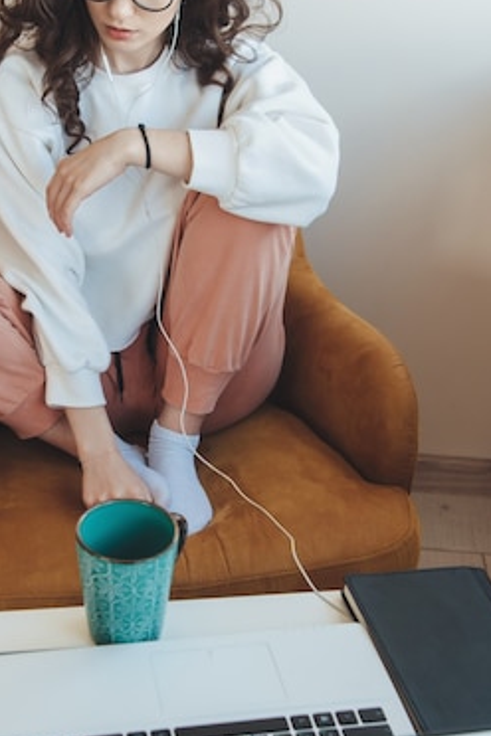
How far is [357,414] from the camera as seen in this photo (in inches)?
54.4

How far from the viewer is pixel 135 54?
4.39 feet

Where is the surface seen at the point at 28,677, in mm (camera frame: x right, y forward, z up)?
(-180, 837, -257)

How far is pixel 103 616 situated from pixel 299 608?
22cm

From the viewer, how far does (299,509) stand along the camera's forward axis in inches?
50.5

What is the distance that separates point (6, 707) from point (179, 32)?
913 millimetres

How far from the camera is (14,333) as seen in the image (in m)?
1.27

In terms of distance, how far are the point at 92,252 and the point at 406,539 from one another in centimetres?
56

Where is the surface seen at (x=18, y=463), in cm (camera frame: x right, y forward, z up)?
(-30, 135, -13)

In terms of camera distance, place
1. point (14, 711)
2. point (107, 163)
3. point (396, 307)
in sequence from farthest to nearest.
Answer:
point (396, 307) → point (107, 163) → point (14, 711)

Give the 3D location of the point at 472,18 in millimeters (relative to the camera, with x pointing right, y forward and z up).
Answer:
(356, 1643, 551)

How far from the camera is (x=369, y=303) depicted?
1888 mm

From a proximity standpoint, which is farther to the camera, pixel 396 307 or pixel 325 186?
pixel 396 307

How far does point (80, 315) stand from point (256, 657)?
0.57 m

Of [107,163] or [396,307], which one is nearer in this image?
[107,163]

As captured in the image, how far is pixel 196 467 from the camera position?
1.38m

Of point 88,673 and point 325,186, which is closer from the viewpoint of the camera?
point 88,673

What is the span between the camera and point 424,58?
1675 millimetres

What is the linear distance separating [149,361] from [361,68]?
24.6 inches

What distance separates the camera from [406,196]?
1.79 m

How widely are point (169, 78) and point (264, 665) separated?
82 cm

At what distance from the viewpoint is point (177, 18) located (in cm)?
135

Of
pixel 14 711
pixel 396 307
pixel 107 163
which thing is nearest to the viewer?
pixel 14 711
